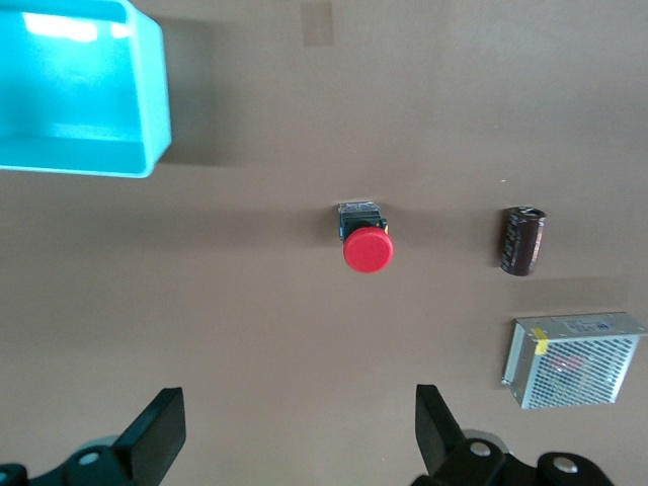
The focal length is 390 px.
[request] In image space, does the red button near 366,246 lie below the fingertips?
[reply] no
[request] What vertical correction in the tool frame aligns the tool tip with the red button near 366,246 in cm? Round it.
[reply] up by 5
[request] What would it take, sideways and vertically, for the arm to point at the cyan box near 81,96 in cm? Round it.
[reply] left by 19, then up by 17
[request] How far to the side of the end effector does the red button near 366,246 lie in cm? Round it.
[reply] right by 4
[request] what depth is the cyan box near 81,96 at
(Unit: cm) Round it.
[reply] 31
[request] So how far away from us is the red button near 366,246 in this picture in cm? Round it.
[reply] 30
